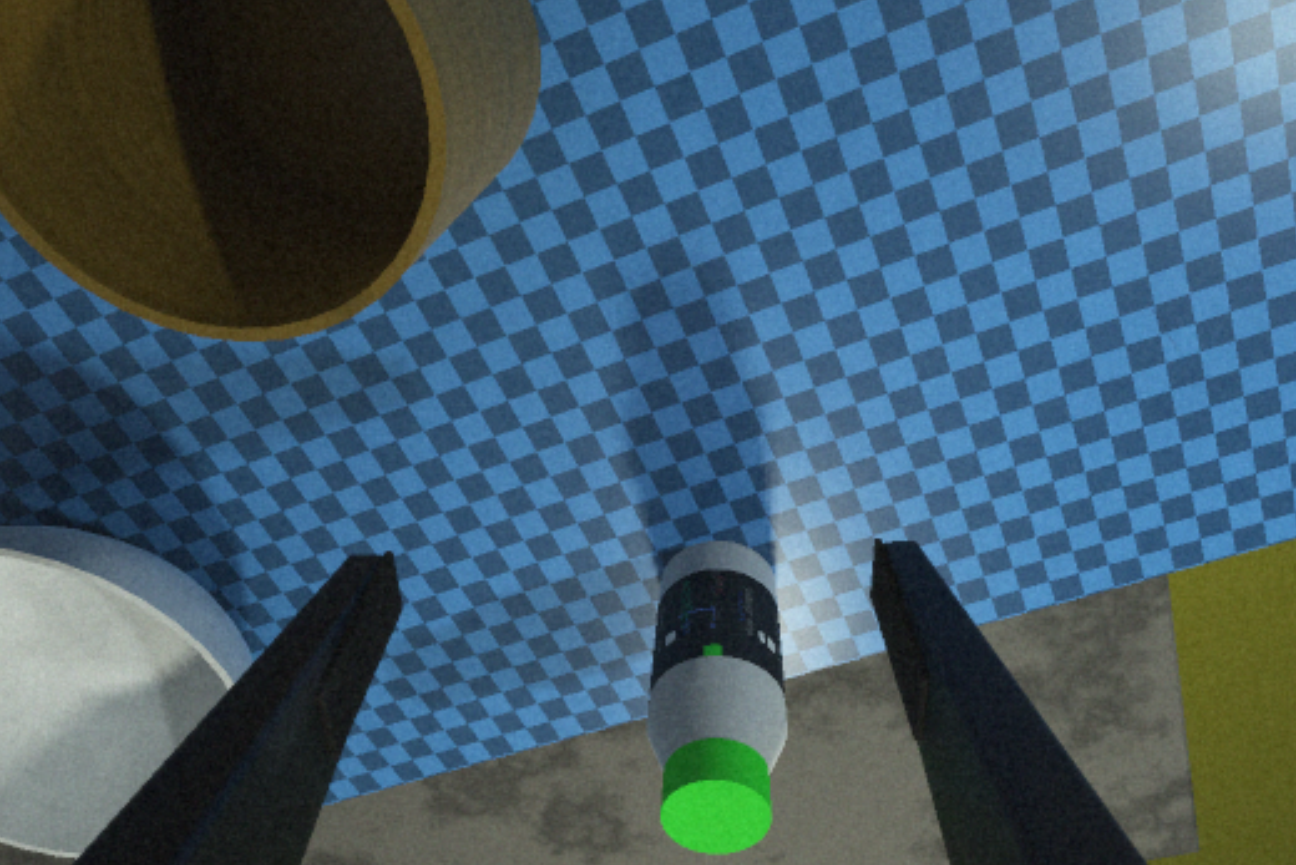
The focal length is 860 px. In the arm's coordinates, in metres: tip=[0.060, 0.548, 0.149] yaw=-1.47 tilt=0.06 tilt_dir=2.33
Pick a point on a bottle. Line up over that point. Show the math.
Bottle: at (716, 696)
Spot straight below the gripper: (671, 324)
Gap right in the image ≈ 0.014 m
Gap up in the image ≈ -0.086 m
Image right, in the arm's axes = (cos(yaw), sin(yaw)) = (cos(-1.47), sin(-1.47)) = (0.101, -0.995)
Image up, in the arm's axes = (-sin(yaw), cos(yaw)) = (0.995, 0.101)
Move = gap right * image right + gap up * image up = 0.014 * (0.101, -0.995) + (-0.086) * (0.995, 0.101) = (-0.084, -0.023) m
Target = tip + move = (0.060, 0.548) + (-0.084, -0.023) = (-0.024, 0.525) m
Distance to move = sqrt((-0.084)^2 + (-0.023)^2) = 0.087 m
Lined up already (within 0.02 m)? 0.087 >= 0.02, so no
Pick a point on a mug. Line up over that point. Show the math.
Mug: at (220, 68)
Spot straight below the gripper: (671, 324)
Gap right in the image ≈ -0.122 m
Gap up in the image ≈ 0.078 m
Image right, in the arm's axes = (cos(yaw), sin(yaw)) = (cos(-1.47), sin(-1.47)) = (0.101, -0.995)
Image up, in the arm's axes = (-sin(yaw), cos(yaw)) = (0.995, 0.101)
Move = gap right * image right + gap up * image up = -0.122 * (0.101, -0.995) + 0.078 * (0.995, 0.101) = (0.065, 0.129) m
Target = tip + move = (0.060, 0.548) + (0.065, 0.129) = (0.125, 0.677) m
Distance to move = sqrt(0.065^2 + 0.129^2) = 0.144 m
Lined up already (within 0.02 m)? 0.144 >= 0.02, so no
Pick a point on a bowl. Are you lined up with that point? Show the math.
Bowl: at (53, 679)
Spot straight below the gripper: (671, 324)
Gap right in the image ≈ -0.243 m
Gap up in the image ≈ -0.149 m
Image right, in the arm's axes = (cos(yaw), sin(yaw)) = (cos(-1.47), sin(-1.47)) = (0.101, -0.995)
Image up, in the arm's axes = (-sin(yaw), cos(yaw)) = (0.995, 0.101)
Move = gap right * image right + gap up * image up = -0.243 * (0.101, -0.995) + (-0.149) * (0.995, 0.101) = (-0.173, 0.227) m
Target = tip + move = (0.060, 0.548) + (-0.173, 0.227) = (-0.113, 0.775) m
Distance to move = sqrt((-0.173)^2 + 0.227^2) = 0.285 m
Lined up (within 0.02 m)? 0.285 >= 0.02, so no
